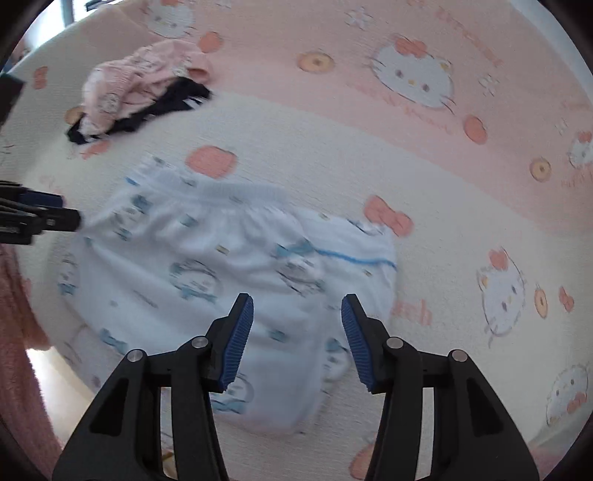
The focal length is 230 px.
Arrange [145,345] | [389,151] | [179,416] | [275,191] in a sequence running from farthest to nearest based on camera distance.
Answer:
[389,151] > [275,191] > [145,345] > [179,416]

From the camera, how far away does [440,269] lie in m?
0.205

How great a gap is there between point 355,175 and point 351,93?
0.222 m

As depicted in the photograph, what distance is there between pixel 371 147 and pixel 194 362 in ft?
1.004

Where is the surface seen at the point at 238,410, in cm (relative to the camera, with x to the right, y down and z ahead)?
(-3.8, 11.4, 12.4)

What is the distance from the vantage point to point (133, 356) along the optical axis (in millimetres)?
61

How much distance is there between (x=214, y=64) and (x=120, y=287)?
46.4cm

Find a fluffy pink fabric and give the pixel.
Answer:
(22, 352)

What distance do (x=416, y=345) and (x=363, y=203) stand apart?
14.9cm

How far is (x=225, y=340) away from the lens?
0.078 m

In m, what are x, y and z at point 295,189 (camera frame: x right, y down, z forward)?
(0.002, -0.056, 0.222)

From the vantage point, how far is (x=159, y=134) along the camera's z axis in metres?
0.240

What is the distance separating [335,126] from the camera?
286mm

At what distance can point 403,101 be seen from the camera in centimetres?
35.0

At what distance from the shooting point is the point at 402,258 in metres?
0.203

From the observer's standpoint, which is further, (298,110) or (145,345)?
(298,110)

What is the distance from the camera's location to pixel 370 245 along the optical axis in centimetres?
19.7

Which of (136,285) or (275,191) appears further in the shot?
(275,191)
